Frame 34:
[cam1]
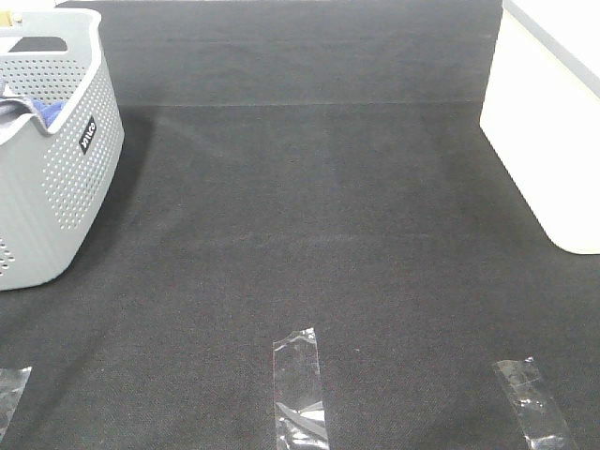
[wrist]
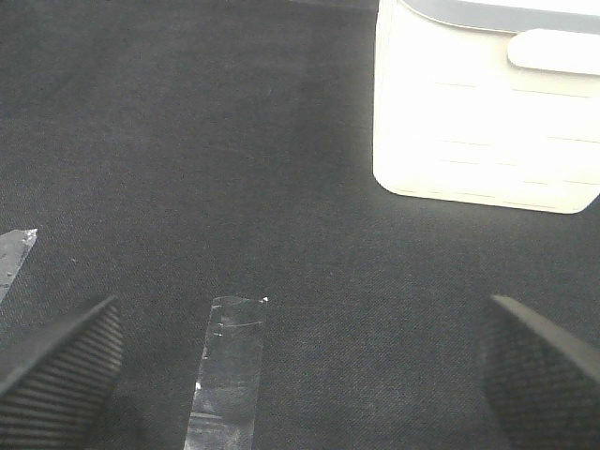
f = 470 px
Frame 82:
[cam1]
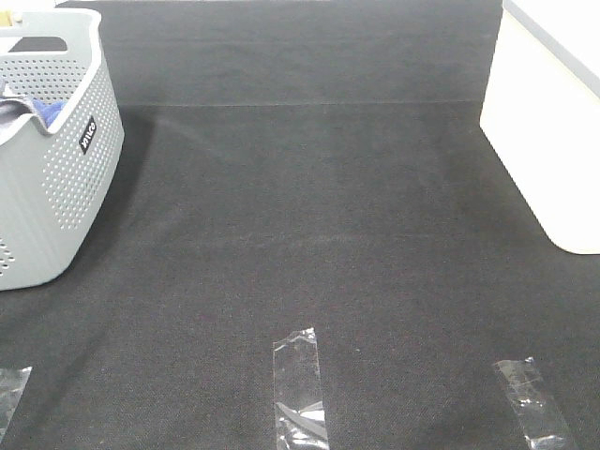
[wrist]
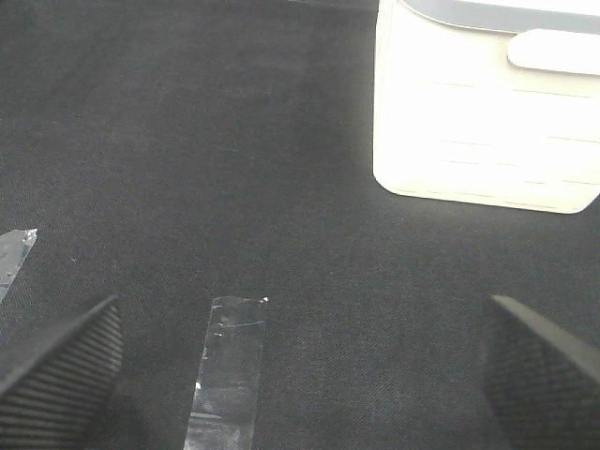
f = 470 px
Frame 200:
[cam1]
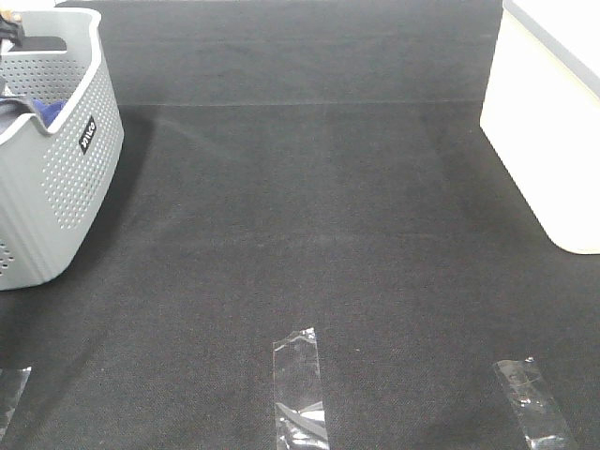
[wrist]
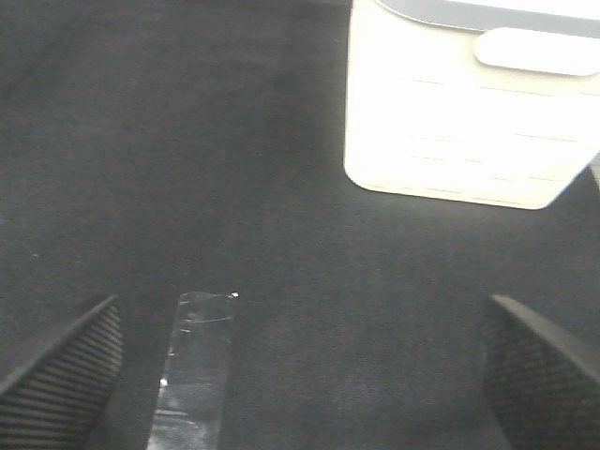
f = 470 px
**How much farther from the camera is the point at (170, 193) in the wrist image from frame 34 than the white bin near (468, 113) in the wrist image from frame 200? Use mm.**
80

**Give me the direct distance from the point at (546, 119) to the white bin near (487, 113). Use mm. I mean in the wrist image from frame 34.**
44

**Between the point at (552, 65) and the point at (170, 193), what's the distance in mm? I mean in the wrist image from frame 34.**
329

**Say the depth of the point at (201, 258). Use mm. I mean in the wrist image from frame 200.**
398

